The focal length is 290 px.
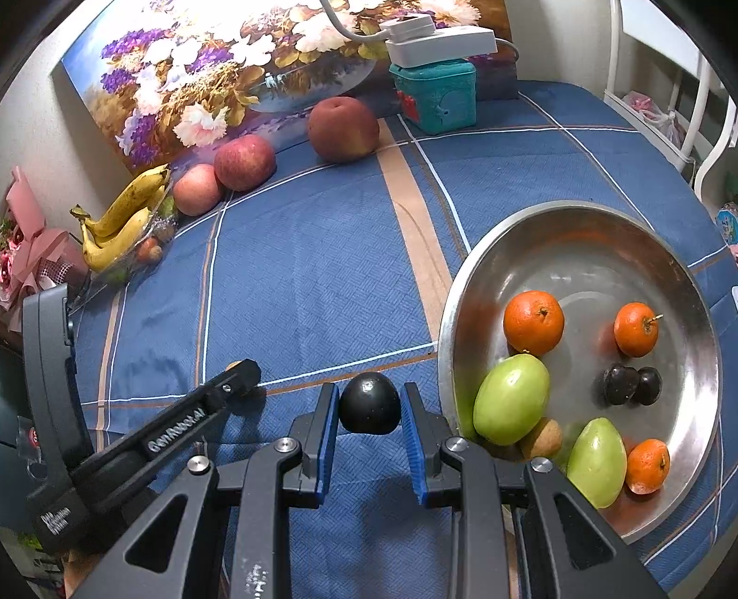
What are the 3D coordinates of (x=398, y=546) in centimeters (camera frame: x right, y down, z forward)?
(1.8, 14.7, 12.2)

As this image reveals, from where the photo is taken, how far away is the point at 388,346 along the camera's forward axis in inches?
7.21

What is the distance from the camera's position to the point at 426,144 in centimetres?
26.8

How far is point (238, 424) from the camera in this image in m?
0.183

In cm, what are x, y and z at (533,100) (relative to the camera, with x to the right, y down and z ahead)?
(23.6, -29.3, 28.6)

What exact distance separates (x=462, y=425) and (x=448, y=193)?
18.1cm

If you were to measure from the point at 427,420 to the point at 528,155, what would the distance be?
27.8cm

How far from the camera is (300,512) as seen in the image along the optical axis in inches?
5.72

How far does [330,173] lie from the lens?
0.280 metres

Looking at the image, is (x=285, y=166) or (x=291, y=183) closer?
(x=291, y=183)

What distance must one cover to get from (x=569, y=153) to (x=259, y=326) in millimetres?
357

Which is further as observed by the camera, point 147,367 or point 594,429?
point 147,367

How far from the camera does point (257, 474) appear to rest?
0.061 metres

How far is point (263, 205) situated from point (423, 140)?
7.35 inches

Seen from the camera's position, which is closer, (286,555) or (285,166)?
(286,555)

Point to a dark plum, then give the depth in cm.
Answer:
[369,409], 10.7 cm

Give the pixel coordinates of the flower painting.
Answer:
(219, 68)

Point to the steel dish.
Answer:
(694, 287)

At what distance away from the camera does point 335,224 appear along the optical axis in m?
0.240

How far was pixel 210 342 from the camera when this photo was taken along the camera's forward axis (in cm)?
22.3
